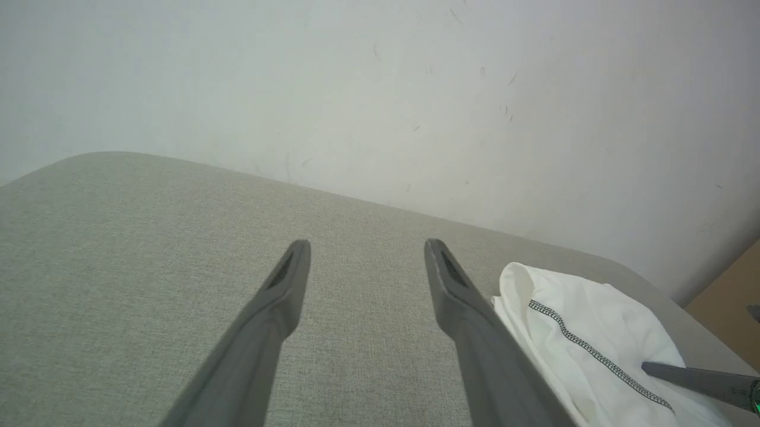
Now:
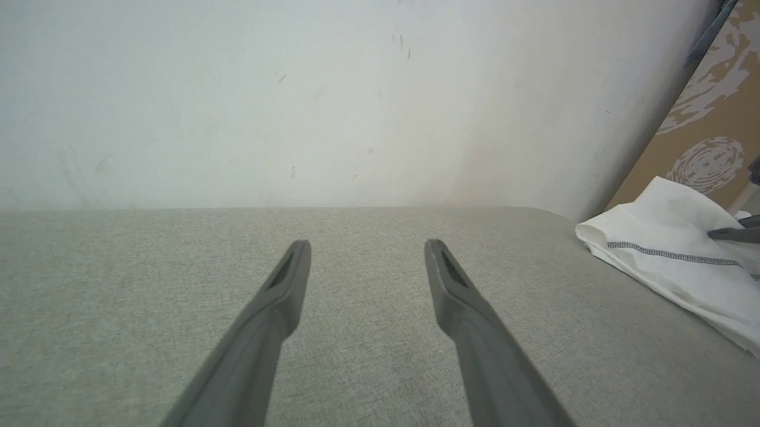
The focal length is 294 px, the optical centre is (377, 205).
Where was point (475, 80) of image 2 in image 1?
[569, 133]
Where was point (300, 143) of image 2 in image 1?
[422, 161]
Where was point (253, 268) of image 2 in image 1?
[390, 223]
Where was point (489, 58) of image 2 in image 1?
[584, 117]
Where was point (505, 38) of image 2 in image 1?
[602, 103]
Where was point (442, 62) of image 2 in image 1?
[540, 118]
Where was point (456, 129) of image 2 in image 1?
[545, 169]
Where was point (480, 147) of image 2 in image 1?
[567, 188]
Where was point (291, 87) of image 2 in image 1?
[425, 125]
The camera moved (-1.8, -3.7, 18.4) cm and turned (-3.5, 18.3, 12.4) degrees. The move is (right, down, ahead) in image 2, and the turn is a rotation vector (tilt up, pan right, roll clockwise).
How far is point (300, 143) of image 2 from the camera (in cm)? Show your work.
Same point in image 1: (422, 161)
Lens distortion: small
With the camera's turn undone = (422, 161) rotated by (3.5, -18.3, -12.4) degrees = (315, 143)
Parallax in x = 315 - 300 = 15 px
Pixels from centre = 315 - 377 = -62 px
Depth = (focal length · move right - pixels from centre · move ahead) / parallax = (294 · (-1.8) - (-62) · 18.4) / 15 = (-529.2 - (-1140.8)) / 15 = 611.6 / 15 = 40.8 cm
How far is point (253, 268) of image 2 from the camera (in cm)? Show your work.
Same point in image 1: (390, 223)
Lens distortion: small
With the camera's turn undone = (390, 223) rotated by (3.5, -18.3, -12.4) degrees = (297, 212)
Parallax in y = 212 - 268 = -56 px
Pixels from centre = 212 - 205 = 7 px
Depth = (focal length · move down - pixels from centre · move ahead) / parallax = (294 · (-3.7) - 7 · 18.4) / (-56) = (-1087.8 - 128.8) / (-56) = -1216.6 / (-56) = 21.7 cm
